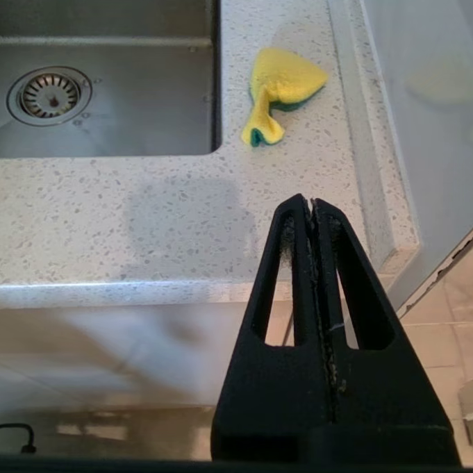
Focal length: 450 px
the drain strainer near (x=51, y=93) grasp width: 11.5 cm
